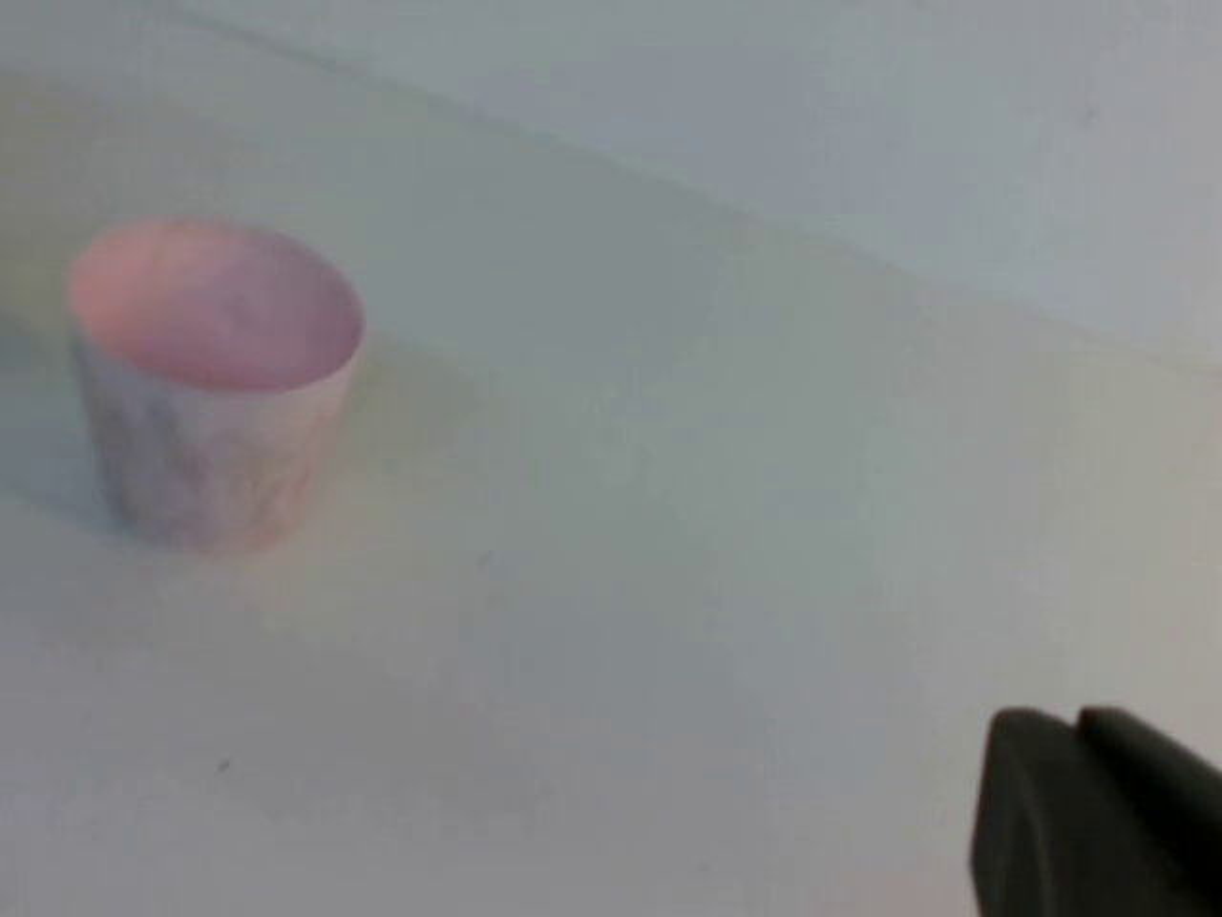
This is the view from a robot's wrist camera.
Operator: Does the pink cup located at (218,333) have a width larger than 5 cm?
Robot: yes
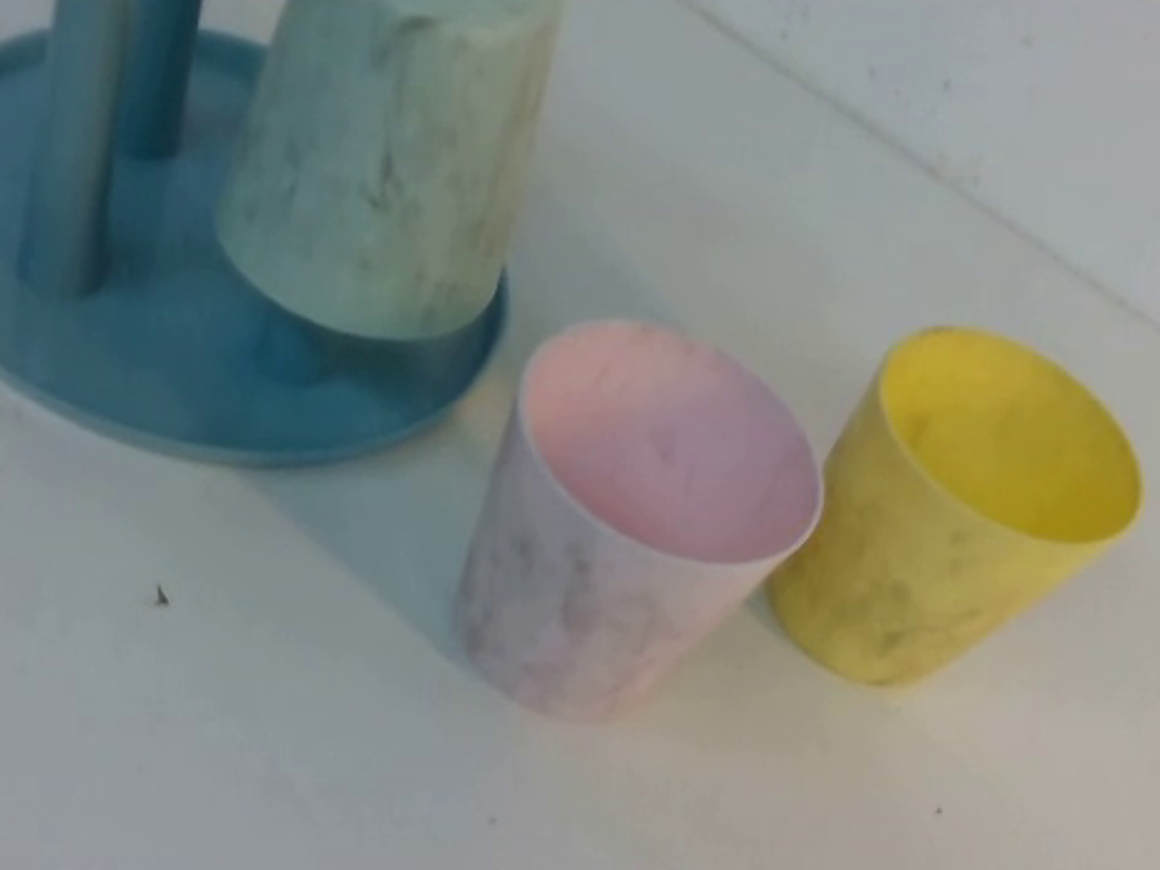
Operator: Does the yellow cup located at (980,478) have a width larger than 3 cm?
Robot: yes
